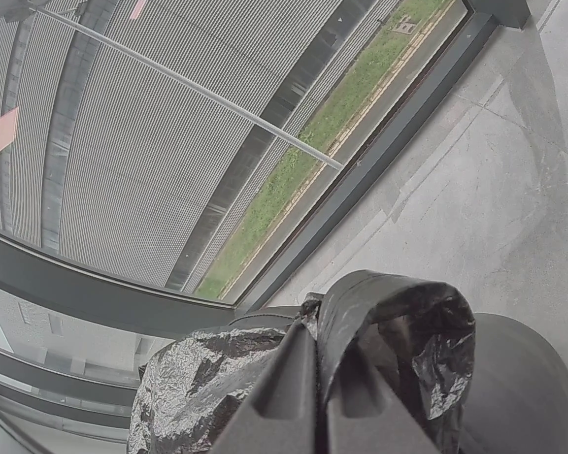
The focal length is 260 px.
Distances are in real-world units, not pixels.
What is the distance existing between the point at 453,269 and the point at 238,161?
57.7 cm

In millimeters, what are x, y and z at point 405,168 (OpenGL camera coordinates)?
(327, 152, -628)

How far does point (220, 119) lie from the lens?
59.2cm

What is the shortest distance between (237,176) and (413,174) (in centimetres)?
47.4

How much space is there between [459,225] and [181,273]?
883 millimetres

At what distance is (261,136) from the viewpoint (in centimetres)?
62.9

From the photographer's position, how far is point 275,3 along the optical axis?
0.432 meters

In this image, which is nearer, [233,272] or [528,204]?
[528,204]

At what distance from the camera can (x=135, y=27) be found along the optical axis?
17.80 inches

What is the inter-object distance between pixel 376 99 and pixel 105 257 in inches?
39.11

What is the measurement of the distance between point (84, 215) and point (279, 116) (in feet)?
2.196

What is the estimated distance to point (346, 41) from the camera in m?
0.494

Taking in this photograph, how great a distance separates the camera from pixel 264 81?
0.541m

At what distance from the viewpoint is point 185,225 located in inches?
30.52

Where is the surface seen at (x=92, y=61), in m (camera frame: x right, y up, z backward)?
(-0.502, 0.389, -0.480)

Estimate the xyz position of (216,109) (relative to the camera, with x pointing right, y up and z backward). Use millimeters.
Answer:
(-172, 283, -578)

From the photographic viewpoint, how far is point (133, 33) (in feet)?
1.516

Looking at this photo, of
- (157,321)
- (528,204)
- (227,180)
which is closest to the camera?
(528,204)

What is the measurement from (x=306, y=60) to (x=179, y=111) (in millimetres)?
330

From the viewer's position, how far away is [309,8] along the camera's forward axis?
17.41 inches

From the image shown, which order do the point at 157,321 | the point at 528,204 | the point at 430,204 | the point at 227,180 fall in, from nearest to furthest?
1. the point at 528,204
2. the point at 430,204
3. the point at 227,180
4. the point at 157,321

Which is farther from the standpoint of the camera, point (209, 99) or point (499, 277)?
point (209, 99)

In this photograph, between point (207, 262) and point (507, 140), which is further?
point (207, 262)
